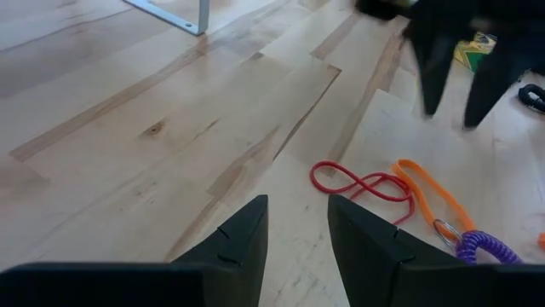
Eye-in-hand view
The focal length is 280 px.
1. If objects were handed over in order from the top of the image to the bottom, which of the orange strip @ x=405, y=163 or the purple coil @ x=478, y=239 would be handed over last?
the purple coil
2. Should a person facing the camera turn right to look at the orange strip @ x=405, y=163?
no
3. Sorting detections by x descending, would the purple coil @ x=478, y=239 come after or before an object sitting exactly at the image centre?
before
